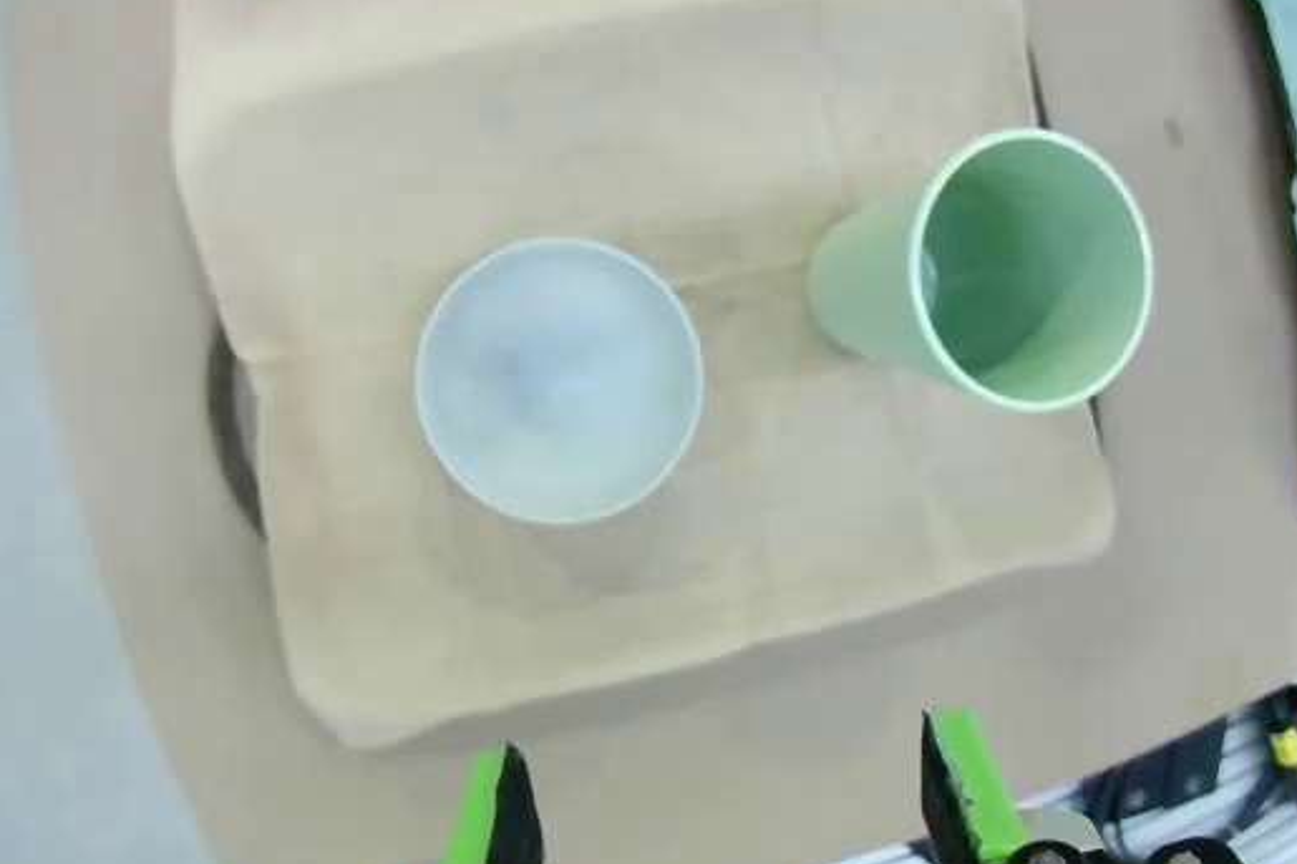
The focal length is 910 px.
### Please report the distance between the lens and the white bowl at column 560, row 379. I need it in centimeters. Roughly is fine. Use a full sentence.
In camera coordinates, the white bowl at column 560, row 379 has a depth of 40 centimeters.

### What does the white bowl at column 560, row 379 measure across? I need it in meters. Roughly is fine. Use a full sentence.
The true width of the white bowl at column 560, row 379 is 0.12 meters.

